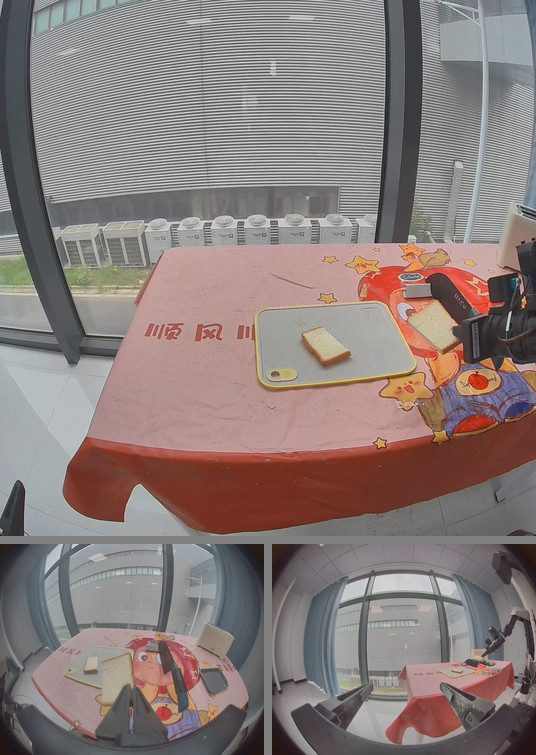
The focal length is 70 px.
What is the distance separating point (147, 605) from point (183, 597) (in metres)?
0.518

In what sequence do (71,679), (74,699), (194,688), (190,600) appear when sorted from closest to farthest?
(74,699)
(194,688)
(71,679)
(190,600)

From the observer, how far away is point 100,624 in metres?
1.060

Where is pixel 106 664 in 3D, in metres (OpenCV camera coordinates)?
(-0.046, 0.027, 0.125)

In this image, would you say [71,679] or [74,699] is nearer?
[74,699]

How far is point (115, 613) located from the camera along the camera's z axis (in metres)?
0.964

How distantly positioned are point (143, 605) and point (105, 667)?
3.312 feet

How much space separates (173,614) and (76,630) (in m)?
1.644

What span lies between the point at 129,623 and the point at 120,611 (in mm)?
218

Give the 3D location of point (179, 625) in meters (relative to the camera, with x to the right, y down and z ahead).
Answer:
(0.662, -0.342, 0.867)

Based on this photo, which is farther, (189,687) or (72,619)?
(72,619)

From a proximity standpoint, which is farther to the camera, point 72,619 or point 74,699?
point 72,619

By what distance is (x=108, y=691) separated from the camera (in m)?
0.087

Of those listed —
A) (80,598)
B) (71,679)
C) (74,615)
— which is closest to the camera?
(71,679)

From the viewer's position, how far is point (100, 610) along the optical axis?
3.180 ft

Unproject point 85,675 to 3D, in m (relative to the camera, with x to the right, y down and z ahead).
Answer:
(-0.176, 0.099, 0.236)

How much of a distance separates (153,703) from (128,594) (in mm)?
1139

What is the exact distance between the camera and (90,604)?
952 mm

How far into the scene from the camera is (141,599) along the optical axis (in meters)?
0.837

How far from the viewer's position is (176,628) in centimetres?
89.7

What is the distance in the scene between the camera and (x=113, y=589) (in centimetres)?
80.1

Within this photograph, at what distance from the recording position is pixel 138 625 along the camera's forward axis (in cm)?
97.9

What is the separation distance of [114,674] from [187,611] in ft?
3.672
